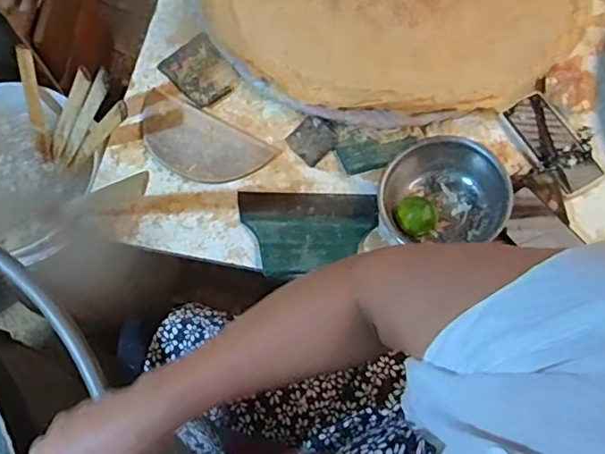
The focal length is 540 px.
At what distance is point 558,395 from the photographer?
20.9 cm

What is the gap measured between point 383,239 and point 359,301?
0.379 m

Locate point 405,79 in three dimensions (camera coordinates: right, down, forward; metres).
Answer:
(0.151, -0.218, 0.794)

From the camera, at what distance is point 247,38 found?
0.817 metres

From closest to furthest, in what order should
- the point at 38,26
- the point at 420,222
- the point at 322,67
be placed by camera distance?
the point at 420,222
the point at 322,67
the point at 38,26

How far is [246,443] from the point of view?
60.4 cm

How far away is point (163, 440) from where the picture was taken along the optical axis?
42.0 centimetres

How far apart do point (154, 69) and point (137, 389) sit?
565 millimetres

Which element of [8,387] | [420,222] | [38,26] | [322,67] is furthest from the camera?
[38,26]

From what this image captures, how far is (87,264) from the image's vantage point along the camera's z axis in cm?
102.8

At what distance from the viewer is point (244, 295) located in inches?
47.39

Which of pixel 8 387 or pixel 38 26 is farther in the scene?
pixel 38 26

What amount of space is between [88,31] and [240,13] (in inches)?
39.04

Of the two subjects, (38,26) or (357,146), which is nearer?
(357,146)

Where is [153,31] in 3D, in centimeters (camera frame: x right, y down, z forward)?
(-23.9, -31.3, 86.5)

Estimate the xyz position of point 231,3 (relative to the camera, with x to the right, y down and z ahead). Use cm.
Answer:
(-10.9, -34.7, 83.6)

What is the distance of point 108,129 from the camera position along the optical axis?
0.740 metres

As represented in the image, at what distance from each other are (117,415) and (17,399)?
0.628 feet

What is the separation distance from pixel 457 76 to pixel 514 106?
99 mm

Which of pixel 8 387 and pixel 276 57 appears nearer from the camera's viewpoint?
pixel 8 387

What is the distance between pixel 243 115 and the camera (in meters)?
0.813

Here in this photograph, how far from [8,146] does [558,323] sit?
2.892 ft

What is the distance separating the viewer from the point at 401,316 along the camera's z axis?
0.357m
